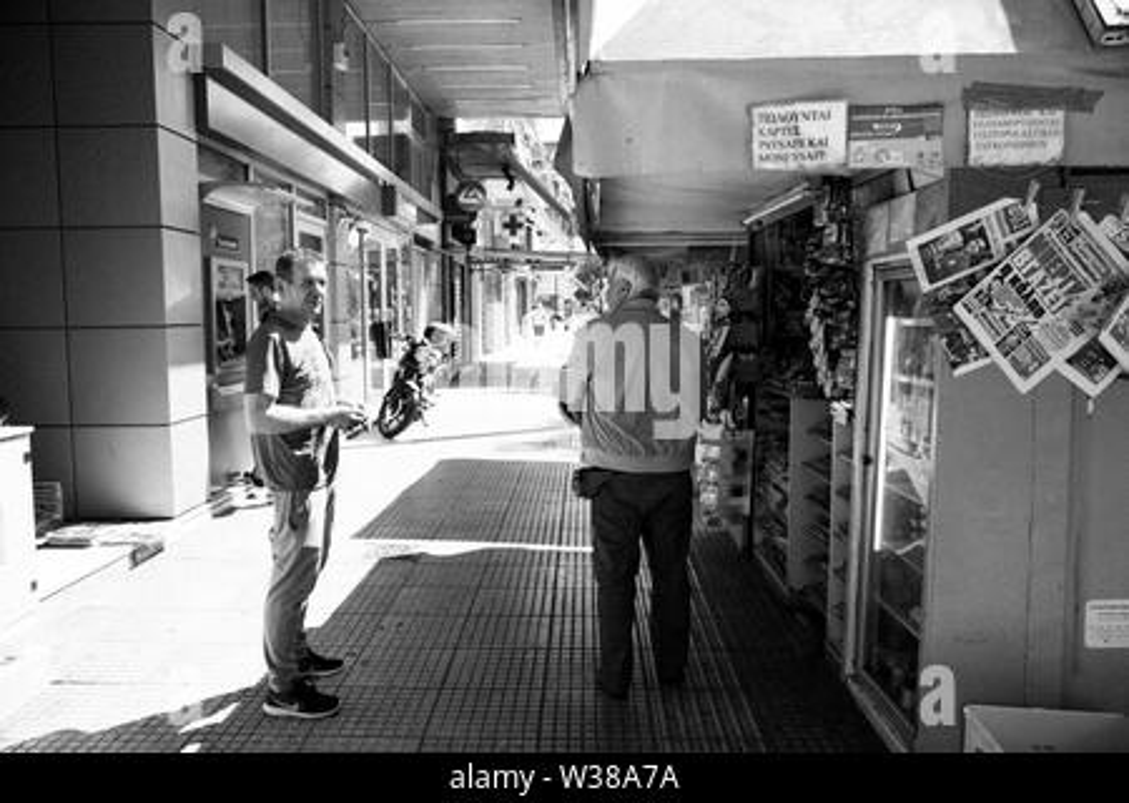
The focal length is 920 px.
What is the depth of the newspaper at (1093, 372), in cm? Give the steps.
Opposite edges: (1072, 385), (1109, 352)
Physical size ≈ 14.7 cm
Size in the image = √((1109 - 1072)² + (385 - 352)²) = 50 px
Distance from the camera = focal length × physical size / size in the image = 920 × 14.7 / 50 = 270.5 cm
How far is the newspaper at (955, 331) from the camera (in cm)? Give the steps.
Opposite edges: (959, 278), (959, 375)
Physical size ≈ 30.2 cm
Size in the image = 375 - 278 = 97 px
Distance from the camera = focal length × physical size / size in the image = 920 × 30.2 / 97 = 286.4 cm
